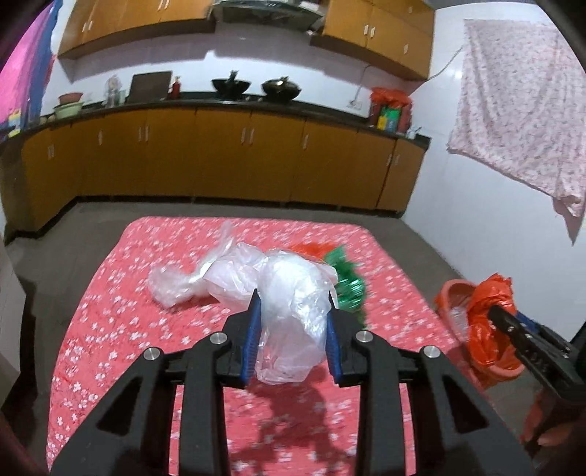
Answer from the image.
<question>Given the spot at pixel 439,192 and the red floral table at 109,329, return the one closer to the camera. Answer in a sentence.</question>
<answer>Depth-wise, of the spot at pixel 439,192 and the red floral table at 109,329, the nearer is the red floral table at 109,329.</answer>
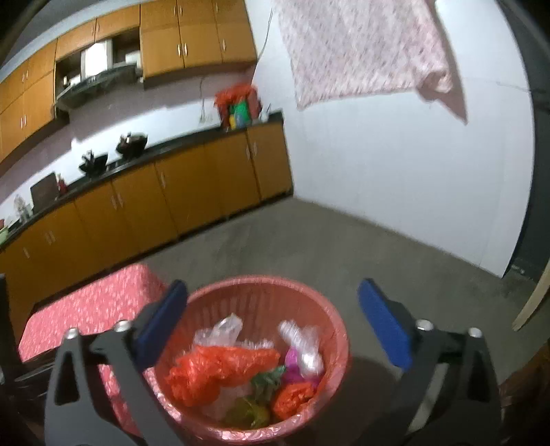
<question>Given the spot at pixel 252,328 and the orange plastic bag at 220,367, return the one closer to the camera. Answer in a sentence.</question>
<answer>Depth-wise, of the spot at pixel 252,328 and the orange plastic bag at 220,367, the nearer is the orange plastic bag at 220,367.</answer>
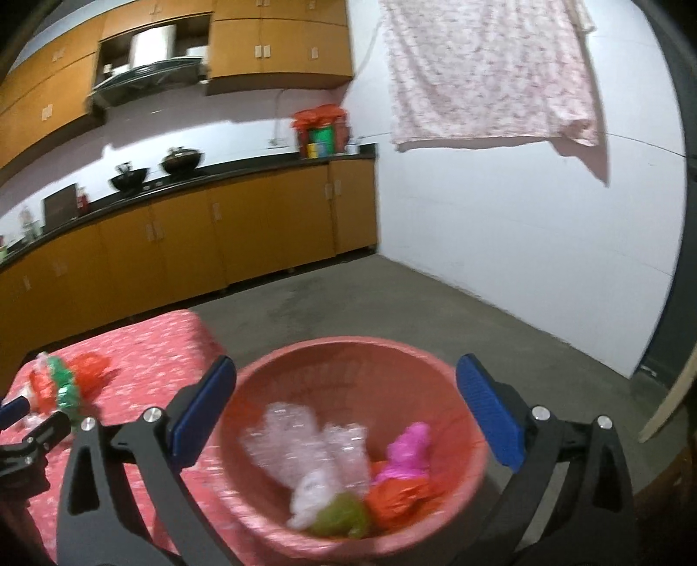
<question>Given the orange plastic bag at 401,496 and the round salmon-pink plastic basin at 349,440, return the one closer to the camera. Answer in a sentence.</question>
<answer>Depth-wise, of the orange plastic bag at 401,496 and the round salmon-pink plastic basin at 349,440, the nearer is the orange plastic bag.</answer>
